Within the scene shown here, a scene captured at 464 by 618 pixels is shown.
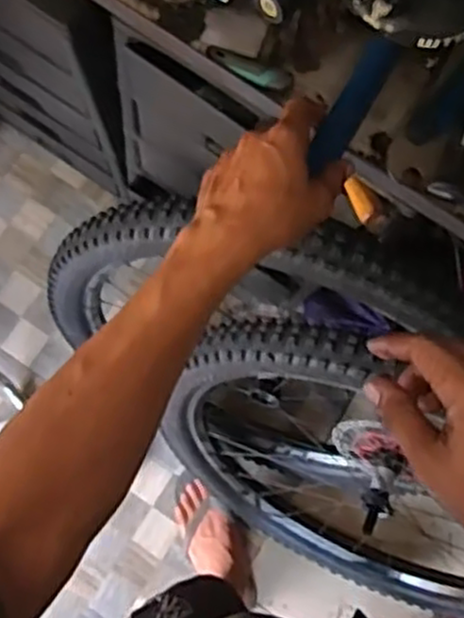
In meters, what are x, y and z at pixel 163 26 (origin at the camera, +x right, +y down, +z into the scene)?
(-0.058, -0.239, 0.612)

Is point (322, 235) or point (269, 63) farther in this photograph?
point (322, 235)

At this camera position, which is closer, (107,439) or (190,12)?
(107,439)

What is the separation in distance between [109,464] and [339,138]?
0.30 m

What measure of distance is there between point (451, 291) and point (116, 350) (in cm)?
46.0

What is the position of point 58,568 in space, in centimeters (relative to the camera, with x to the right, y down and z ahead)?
(-9.3, 13.7, 42.5)

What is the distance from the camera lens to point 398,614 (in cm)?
134.2

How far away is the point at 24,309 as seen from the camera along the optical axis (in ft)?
4.65

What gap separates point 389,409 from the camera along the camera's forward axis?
0.45 m

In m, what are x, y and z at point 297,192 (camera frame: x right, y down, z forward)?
(0.044, -0.079, 0.498)

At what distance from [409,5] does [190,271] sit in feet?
0.93

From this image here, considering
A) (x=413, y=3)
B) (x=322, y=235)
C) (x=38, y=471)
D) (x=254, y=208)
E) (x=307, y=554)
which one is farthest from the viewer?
(x=307, y=554)

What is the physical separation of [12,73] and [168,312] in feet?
2.54

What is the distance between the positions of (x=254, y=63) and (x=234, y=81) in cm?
2.5

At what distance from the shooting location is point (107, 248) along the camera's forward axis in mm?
917

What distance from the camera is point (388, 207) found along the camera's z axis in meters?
0.70

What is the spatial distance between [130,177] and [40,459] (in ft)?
2.70

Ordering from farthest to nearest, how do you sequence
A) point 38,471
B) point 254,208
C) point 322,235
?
point 322,235
point 254,208
point 38,471

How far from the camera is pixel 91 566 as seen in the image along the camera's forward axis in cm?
133.1

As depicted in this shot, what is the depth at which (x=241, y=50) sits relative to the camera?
0.63 m

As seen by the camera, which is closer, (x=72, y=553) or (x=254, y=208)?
(x=72, y=553)

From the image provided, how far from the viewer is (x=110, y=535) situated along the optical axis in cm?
135.0

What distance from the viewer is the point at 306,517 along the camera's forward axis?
4.218 ft
